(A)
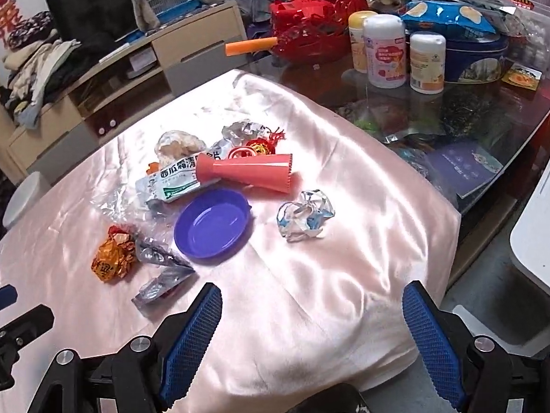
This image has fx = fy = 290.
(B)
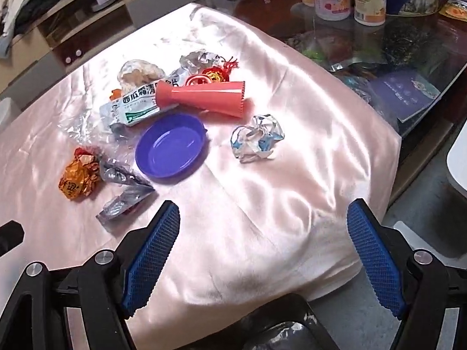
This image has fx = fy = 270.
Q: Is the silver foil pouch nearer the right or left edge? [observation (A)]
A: left
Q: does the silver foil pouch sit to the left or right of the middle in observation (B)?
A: left
